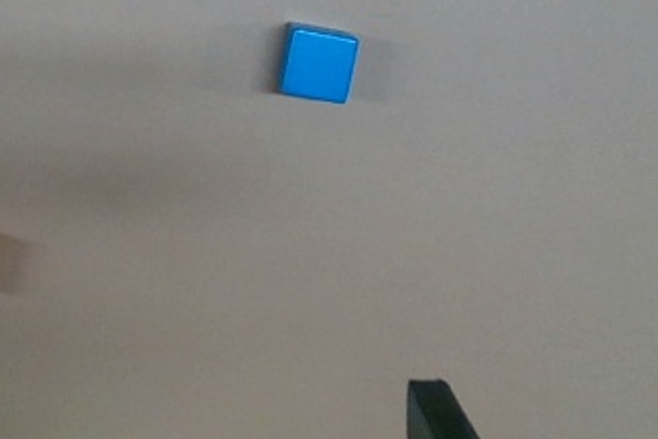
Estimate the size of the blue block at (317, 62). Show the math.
Actual span: about 5.2 cm
Edge pixels: (311, 99), (324, 29)
Span in pixels = sqrt((324 - 311)^2 + (99 - 29)^2) = 71 px
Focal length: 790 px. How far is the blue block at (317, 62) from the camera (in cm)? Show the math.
Depth = focal length * actual span / span in pixels = 790 * 5.2 / 71 = 57.9 cm
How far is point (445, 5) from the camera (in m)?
0.618
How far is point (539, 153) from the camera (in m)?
0.642
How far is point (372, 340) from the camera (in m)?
0.677
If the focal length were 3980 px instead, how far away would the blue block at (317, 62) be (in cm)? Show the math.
Depth = focal length * actual span / span in pixels = 3980 * 5.2 / 71 = 291.5 cm
